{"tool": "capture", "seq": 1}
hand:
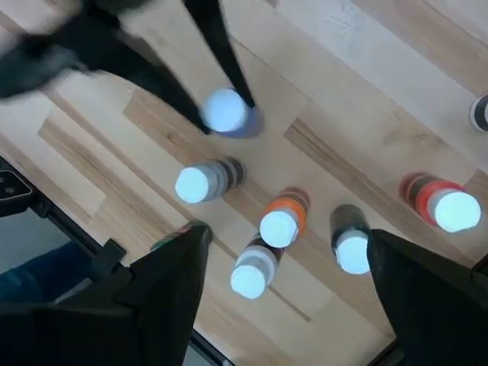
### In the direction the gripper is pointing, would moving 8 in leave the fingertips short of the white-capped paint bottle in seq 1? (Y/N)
N

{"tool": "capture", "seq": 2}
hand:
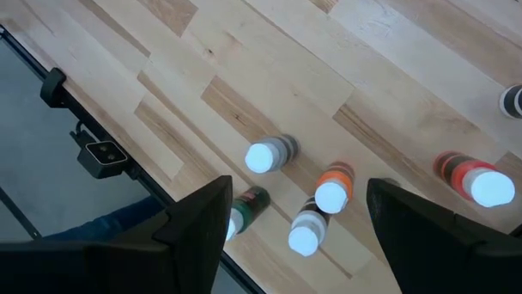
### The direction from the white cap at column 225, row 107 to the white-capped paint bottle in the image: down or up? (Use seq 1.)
Down

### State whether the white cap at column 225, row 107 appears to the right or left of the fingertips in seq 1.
Left

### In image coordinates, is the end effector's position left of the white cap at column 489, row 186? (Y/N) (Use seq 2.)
Y

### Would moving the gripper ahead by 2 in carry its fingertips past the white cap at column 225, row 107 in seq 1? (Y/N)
N

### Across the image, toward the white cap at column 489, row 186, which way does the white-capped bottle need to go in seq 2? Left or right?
Right

